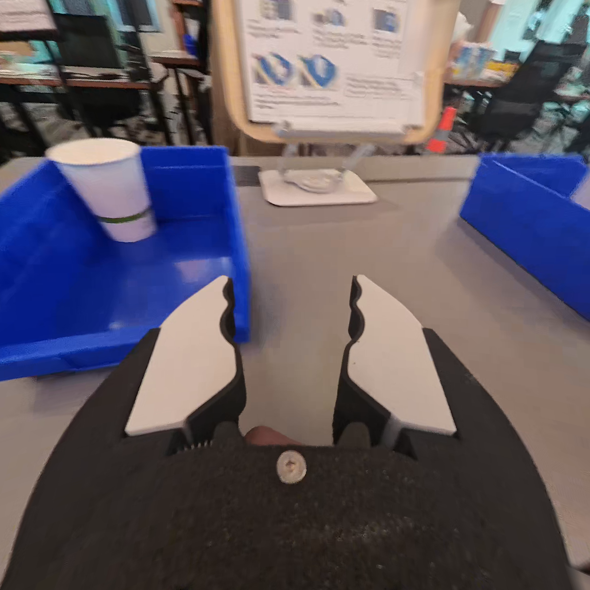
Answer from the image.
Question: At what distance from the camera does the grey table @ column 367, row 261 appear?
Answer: 0.363 metres

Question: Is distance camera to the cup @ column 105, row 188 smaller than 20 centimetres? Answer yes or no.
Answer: No

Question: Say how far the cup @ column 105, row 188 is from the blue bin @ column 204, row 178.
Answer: 0.135 metres

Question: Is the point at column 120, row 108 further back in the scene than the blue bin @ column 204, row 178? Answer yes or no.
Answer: Yes

